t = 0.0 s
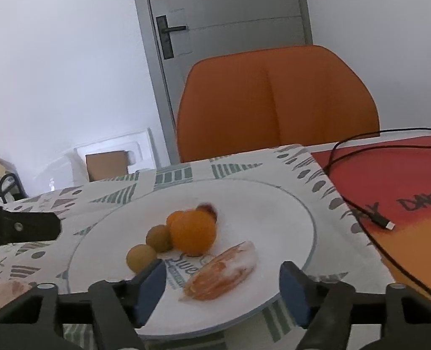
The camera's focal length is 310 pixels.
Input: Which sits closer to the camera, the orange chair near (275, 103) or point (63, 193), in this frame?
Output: Point (63, 193).
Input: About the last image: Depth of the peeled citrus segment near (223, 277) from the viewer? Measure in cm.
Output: 22.5 centimeters.
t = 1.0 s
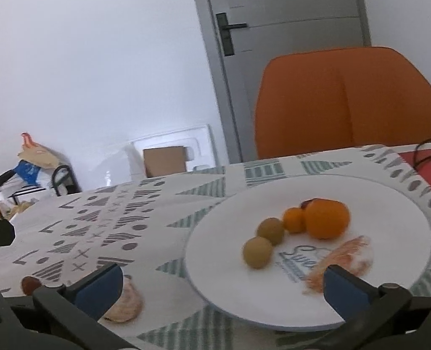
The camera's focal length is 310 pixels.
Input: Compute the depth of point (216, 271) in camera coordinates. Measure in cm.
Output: 25.0 centimeters.
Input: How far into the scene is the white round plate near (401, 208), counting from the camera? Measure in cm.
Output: 24.8 centimeters.
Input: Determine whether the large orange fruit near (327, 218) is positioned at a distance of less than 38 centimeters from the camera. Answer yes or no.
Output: Yes.
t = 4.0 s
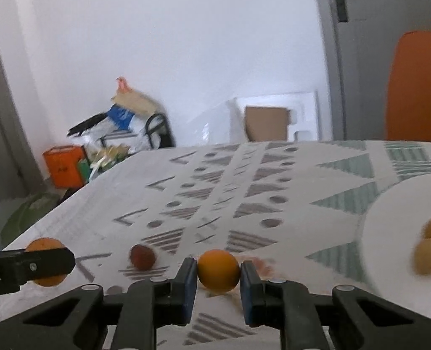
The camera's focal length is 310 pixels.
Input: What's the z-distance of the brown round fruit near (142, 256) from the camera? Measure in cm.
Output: 27.8 centimeters.
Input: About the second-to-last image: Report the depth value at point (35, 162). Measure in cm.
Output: 173.8 centimeters.
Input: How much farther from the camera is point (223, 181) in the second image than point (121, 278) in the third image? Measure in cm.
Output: 18.8 centimeters.
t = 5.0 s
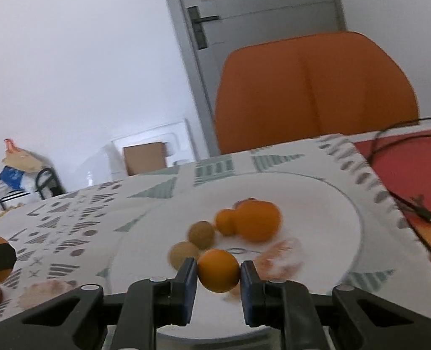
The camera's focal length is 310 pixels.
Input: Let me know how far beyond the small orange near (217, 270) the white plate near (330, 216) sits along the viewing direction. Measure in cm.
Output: 12.2 centimeters.
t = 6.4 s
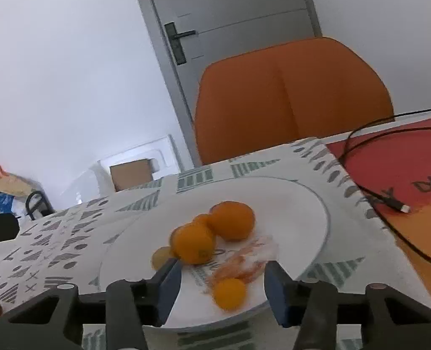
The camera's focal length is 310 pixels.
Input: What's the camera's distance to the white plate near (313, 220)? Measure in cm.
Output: 25.0 centimeters.
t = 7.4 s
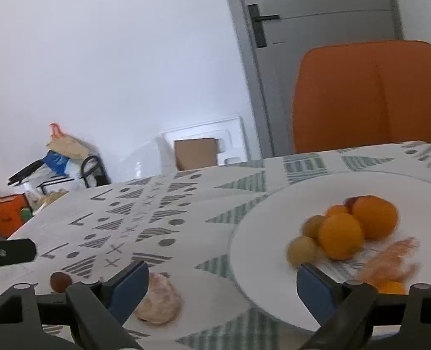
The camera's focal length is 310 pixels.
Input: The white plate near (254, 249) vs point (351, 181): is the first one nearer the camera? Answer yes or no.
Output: Yes.
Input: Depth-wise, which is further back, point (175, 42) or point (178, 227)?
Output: Point (175, 42).
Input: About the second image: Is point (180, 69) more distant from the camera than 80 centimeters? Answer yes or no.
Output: Yes.
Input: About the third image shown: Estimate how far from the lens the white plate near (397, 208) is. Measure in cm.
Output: 23.6 centimeters.
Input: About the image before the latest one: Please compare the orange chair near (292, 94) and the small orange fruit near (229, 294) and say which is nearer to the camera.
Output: The small orange fruit.
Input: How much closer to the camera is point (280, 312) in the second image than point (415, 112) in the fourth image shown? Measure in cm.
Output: 40.0 centimeters.
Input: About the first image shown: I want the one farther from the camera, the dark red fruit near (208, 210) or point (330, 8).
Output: Point (330, 8).
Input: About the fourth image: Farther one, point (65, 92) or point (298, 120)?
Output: Point (65, 92).
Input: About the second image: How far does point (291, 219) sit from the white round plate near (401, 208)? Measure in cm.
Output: 10.6 centimeters.
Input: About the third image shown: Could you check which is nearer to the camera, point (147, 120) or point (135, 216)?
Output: Point (135, 216).
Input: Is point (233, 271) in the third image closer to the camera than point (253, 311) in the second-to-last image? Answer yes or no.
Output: Yes.
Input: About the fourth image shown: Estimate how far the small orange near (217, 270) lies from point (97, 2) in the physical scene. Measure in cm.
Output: 179.2 centimeters.
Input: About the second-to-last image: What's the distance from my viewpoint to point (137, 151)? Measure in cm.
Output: 175.7 centimeters.
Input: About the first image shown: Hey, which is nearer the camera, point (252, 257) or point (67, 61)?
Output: Point (252, 257).
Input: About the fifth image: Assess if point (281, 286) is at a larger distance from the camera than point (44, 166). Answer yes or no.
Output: No.
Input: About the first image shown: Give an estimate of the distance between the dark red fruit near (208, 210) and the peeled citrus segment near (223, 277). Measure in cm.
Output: 9.0 centimeters.
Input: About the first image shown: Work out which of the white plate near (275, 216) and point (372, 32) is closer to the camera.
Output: The white plate near (275, 216).
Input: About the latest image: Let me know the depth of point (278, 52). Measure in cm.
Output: 152.3 centimeters.
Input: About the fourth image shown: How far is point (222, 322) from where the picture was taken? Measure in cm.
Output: 20.0 centimeters.
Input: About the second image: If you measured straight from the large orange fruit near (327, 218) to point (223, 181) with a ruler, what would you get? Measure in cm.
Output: 22.0 centimeters.
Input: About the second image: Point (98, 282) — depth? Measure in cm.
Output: 10.4 centimeters.
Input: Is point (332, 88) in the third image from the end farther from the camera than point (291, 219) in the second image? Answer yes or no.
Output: Yes.
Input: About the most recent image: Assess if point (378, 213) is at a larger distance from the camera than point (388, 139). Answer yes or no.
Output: No.
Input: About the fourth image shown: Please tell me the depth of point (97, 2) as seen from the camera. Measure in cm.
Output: 146.3 centimeters.
